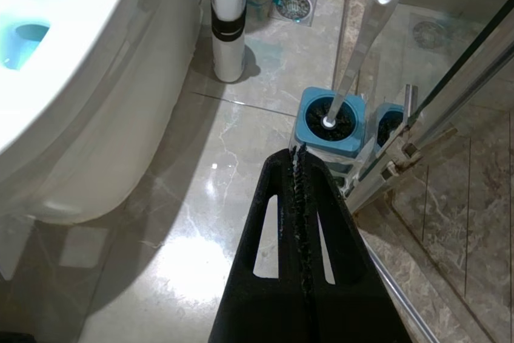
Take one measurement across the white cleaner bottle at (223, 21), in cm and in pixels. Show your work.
Real size: about 5.7 cm
Opposite edges: (211, 21), (245, 23)
Size in pixels = sqrt((245 - 211)^2 + (23 - 21)^2) = 34 px
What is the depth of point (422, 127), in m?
0.378
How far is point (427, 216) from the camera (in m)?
0.709
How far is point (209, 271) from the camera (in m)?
0.683
